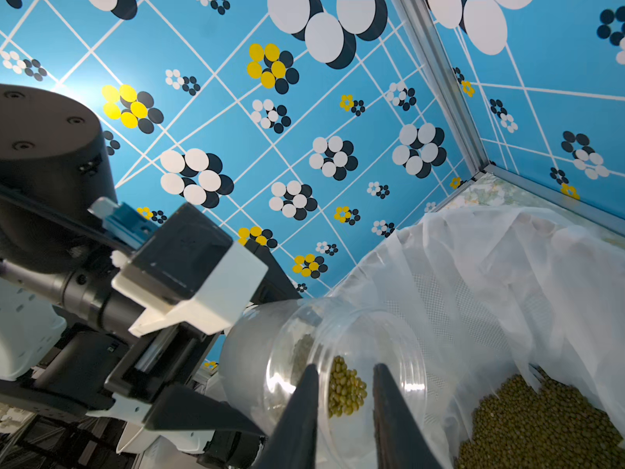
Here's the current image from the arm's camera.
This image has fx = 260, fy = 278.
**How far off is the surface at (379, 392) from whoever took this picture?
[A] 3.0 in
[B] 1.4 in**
A

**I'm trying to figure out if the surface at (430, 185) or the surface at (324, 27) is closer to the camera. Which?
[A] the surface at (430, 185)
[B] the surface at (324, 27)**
B

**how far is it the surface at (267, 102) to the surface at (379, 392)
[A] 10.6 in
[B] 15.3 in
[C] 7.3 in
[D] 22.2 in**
D

